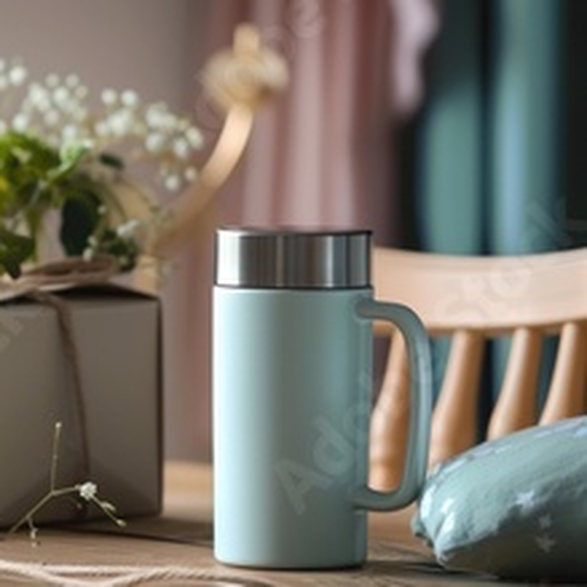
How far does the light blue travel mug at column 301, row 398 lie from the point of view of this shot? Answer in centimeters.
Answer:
The depth is 171.3 cm.
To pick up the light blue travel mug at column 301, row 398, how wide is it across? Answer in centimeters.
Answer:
Approximately 11.2 cm.
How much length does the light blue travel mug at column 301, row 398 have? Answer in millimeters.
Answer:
That's around 175 mm.
